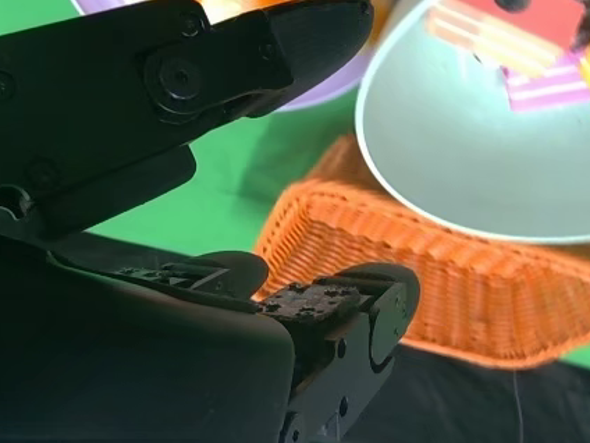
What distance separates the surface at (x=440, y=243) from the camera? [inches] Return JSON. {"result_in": 19}
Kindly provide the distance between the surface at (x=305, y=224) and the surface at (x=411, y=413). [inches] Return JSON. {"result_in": 25}
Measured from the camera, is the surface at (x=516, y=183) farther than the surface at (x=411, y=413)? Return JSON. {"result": false}
